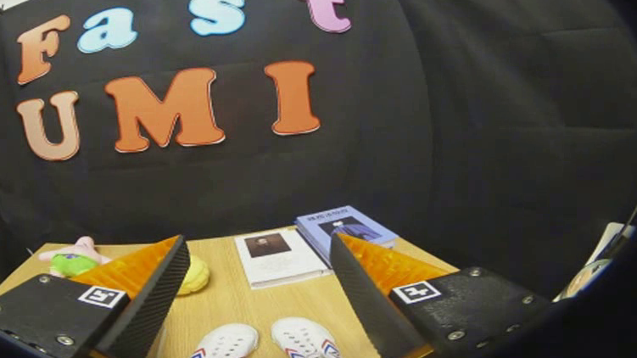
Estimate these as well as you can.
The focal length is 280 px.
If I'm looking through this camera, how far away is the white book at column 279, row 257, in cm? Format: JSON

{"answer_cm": 68}

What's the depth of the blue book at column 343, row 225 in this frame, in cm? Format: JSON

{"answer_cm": 75}

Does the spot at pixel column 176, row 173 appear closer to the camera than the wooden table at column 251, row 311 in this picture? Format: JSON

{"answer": false}

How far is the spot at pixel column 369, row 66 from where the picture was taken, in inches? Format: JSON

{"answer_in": 35}

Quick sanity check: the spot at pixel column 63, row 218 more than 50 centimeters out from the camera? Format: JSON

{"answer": true}

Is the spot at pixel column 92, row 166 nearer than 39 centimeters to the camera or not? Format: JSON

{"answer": false}

